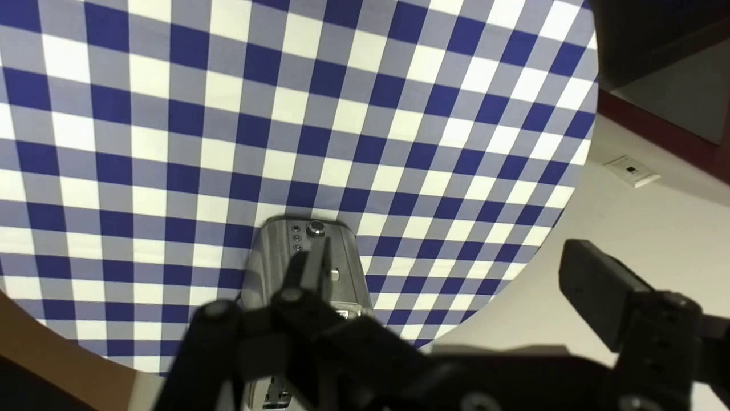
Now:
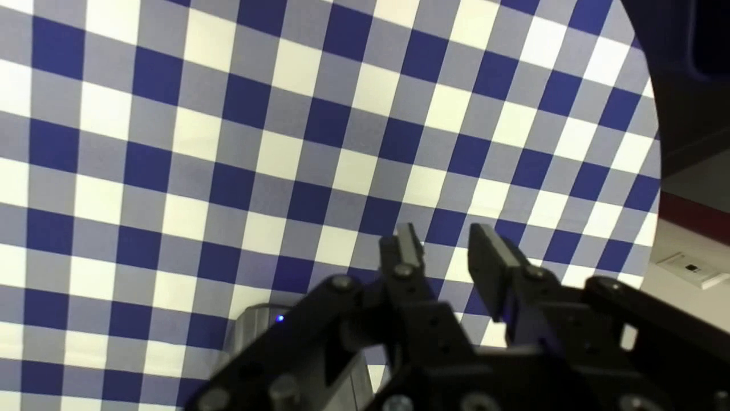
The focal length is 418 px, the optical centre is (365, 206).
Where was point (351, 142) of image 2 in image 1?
[347, 94]
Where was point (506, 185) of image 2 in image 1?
[471, 122]
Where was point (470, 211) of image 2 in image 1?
[441, 143]
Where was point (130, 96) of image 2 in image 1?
[168, 64]
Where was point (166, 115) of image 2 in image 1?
[198, 78]
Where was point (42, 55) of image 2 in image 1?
[95, 34]
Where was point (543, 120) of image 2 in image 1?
[503, 71]
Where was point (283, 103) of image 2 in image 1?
[291, 65]
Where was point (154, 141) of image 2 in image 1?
[190, 98]
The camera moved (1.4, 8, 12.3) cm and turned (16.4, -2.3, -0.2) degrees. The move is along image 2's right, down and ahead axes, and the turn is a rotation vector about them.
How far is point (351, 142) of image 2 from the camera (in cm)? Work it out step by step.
Match in image 1: (347, 94)
Lens distortion: small
Without the rotation = (347, 94) rotated by (-16.4, 2.3, 0.2) degrees = (364, 216)
Parallax in y = 216 - 142 = 74 px
Pixels from centre = 216 - 206 = 10 px
Depth = (focal length × move down - pixels from centre × move ahead) / parallax = (418 × 8 - 10 × 12.3) / 74 = (3344 - 123) / 74 = 3221 / 74 = 43.5 cm
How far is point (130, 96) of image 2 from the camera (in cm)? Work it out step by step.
Match in image 1: (168, 64)
Lens distortion: small
Without the rotation = (168, 64) rotated by (-16.4, 2.3, 0.2) degrees = (198, 189)
Parallax in y = 189 - 96 = 93 px
Pixels from centre = 189 - 206 = -17 px
Depth = (focal length × move down - pixels from centre × move ahead) / parallax = (418 × 8 - (-17) × 12.3) / 93 = (3344 - (-209.1)) / 93 = 3553.1 / 93 = 38.2 cm
